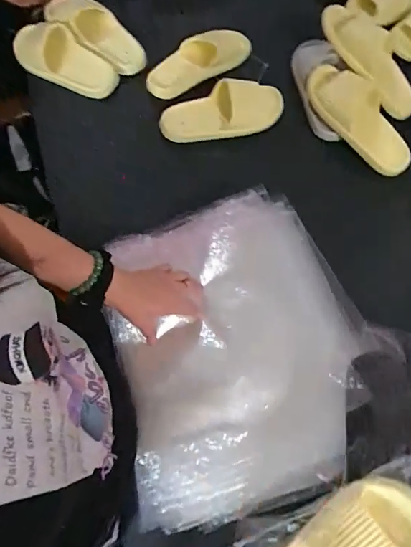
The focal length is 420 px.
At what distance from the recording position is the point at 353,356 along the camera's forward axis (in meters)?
0.616

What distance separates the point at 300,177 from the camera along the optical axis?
851 millimetres

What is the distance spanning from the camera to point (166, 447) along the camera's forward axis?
59.8 centimetres

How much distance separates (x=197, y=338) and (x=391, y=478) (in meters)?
0.318

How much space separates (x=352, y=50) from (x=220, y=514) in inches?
34.74

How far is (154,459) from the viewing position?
0.589 m

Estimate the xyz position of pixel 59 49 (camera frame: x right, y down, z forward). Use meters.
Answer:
(-0.300, -0.462, 0.846)

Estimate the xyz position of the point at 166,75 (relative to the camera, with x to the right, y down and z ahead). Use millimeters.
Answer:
(-82, -418, 868)

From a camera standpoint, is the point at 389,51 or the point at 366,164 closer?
the point at 366,164

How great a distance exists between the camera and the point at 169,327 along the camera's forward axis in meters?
0.678

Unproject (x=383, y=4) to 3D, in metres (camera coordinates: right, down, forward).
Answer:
(0.395, -0.598, 0.909)

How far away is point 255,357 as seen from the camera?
0.649 metres

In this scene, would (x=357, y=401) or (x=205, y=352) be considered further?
(x=205, y=352)

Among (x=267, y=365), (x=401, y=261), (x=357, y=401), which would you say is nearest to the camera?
(x=357, y=401)

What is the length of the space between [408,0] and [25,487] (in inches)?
43.93

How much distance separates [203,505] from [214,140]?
0.648m

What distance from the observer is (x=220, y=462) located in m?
0.588

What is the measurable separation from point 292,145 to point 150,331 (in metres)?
0.485

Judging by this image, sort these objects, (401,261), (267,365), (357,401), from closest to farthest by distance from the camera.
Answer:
(357,401) → (267,365) → (401,261)

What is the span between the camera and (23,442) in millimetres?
265

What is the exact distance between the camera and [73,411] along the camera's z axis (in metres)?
0.329

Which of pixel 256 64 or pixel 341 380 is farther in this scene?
pixel 256 64

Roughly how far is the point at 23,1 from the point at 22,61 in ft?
0.377
